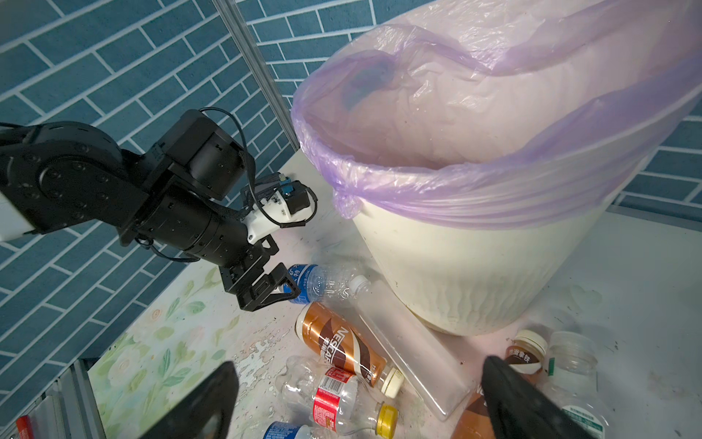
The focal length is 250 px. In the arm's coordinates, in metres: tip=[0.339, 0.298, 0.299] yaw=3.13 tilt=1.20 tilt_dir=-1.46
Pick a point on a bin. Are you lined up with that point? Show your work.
Bin: at (474, 273)
Where the gripper would land if lowered straight down: (424, 431)
Error right in the image: about 0.071 m
Error up in the image: about 0.076 m
Image right, in the arm's axes = (cos(yaw), sin(yaw)) = (cos(3.13), sin(3.13)) = (-1.000, 0.012)
Image up, in the arm's axes = (-sin(yaw), cos(yaw)) = (-0.012, -1.000)
Move = error right * image right + error up * image up = 0.071 * (-1.000, 0.012) + 0.076 * (-0.012, -1.000) = (-0.072, -0.075) m
Target = tip + move = (0.339, 0.298) + (-0.072, -0.075) = (0.267, 0.223) m
Length of the move = sqrt((-0.072)^2 + (-0.075)^2) = 0.104 m
Lined up (within 0.02 m)? 0.104 >= 0.02, so no
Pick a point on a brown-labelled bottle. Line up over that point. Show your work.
Brown-labelled bottle: at (338, 348)
Where the gripper would land if lowered straight down: (424, 431)
Error right in the image: about -0.093 m
Error up in the image: about 0.083 m
Image right, in the arm's axes = (cos(yaw), sin(yaw)) = (cos(3.13), sin(3.13)) = (-1.000, 0.012)
Image up, in the arm's axes = (-sin(yaw), cos(yaw)) = (-0.012, -1.000)
Move = error right * image right + error up * image up = -0.093 * (-1.000, 0.012) + 0.083 * (-0.012, -1.000) = (0.092, -0.084) m
Target = tip + move = (0.339, 0.298) + (0.092, -0.084) = (0.431, 0.214) m
Length of the move = sqrt(0.092^2 + (-0.084)^2) = 0.125 m
Lined up before moving (within 0.02 m)? 0.125 >= 0.02, so no
